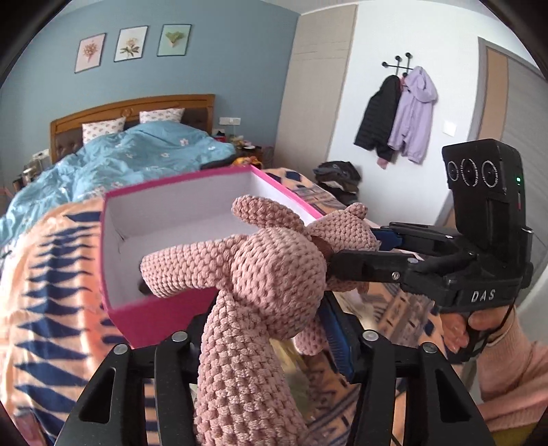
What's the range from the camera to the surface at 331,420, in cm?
16.8

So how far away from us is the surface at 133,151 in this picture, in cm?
104.8

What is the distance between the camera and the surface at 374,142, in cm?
131.4

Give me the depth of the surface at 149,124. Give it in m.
1.314

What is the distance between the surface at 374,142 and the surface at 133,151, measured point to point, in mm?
1676

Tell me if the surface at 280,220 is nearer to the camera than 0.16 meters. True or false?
True.

